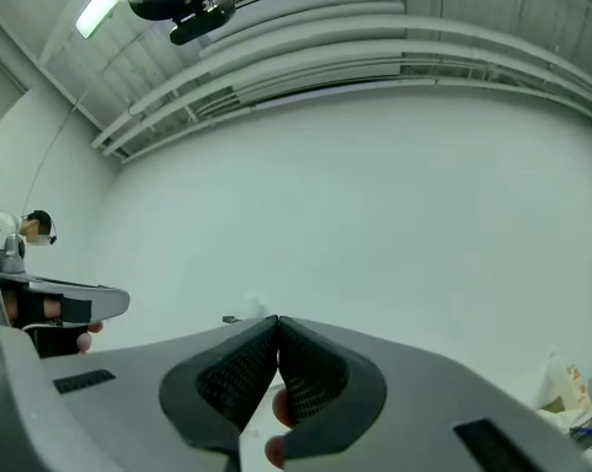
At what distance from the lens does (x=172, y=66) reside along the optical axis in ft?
3.363

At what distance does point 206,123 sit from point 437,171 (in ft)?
5.443

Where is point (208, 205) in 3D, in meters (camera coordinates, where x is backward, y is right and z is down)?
(-0.981, -0.499, -0.171)

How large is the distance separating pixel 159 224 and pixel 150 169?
2.833 feet

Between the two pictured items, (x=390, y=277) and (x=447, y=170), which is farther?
(x=447, y=170)

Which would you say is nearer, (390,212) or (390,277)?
(390,277)

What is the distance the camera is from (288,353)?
98mm

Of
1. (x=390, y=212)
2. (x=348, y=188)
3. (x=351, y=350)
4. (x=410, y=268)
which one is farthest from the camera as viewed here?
(x=348, y=188)

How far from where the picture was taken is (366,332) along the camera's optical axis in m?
0.566

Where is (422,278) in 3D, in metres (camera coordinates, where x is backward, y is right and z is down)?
(-0.587, 0.448, 0.153)

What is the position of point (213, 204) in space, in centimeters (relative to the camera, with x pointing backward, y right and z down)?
(-97.3, -46.4, -17.5)

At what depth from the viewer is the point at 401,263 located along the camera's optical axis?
0.627 meters

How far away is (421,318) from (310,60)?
57.01 inches

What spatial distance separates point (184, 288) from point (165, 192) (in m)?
0.816

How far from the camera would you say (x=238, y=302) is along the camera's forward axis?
713 millimetres

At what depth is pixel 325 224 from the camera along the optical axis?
76.4cm

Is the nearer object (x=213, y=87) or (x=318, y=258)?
(x=318, y=258)

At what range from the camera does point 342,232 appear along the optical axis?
0.732 metres

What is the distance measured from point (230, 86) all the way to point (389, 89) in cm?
122.4

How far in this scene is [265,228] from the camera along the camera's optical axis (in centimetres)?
82.6

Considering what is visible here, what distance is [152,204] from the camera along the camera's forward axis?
45.65 inches

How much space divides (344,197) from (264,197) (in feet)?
1.275

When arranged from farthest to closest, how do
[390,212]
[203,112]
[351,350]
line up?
[203,112] → [390,212] → [351,350]
